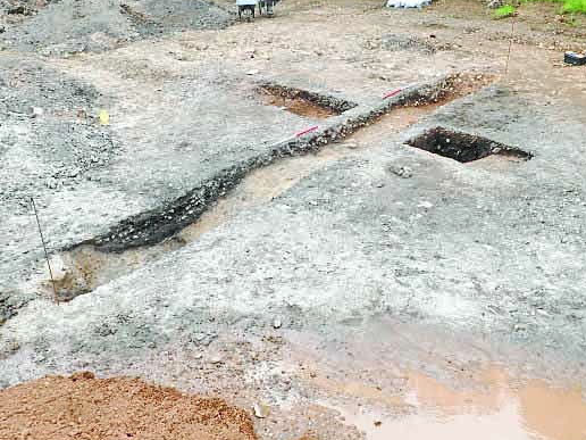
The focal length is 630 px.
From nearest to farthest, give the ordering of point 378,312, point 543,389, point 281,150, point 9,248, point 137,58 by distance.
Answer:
1. point 543,389
2. point 378,312
3. point 9,248
4. point 281,150
5. point 137,58

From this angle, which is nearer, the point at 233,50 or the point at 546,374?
the point at 546,374

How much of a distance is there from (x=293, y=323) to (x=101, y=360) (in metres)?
1.22

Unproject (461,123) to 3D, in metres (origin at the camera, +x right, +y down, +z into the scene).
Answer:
(1.98, -1.13, 7.26)

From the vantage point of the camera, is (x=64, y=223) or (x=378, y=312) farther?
(x=64, y=223)

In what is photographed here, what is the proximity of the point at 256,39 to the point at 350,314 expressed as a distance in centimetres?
798

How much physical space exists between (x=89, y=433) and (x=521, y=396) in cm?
240

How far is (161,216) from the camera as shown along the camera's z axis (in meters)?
5.68

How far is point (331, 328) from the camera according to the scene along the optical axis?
4.21 meters

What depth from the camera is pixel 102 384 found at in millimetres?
3821

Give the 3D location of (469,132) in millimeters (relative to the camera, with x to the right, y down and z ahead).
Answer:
(2003, -991, 7015)

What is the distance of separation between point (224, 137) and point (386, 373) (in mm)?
3994

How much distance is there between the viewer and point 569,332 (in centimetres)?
404

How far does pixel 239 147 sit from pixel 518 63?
200 inches

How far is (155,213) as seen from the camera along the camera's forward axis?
5669mm

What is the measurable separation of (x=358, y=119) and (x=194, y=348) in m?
4.17

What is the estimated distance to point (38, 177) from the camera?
20.5 feet

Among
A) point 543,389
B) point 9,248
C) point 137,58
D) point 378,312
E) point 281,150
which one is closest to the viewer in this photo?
point 543,389

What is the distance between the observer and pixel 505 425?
349 centimetres

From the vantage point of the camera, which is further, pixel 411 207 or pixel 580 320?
pixel 411 207

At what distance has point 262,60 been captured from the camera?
9.88 meters

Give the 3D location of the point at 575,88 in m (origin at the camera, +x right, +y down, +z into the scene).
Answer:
(3.81, -1.78, 8.24)

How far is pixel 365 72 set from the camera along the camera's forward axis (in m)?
9.19
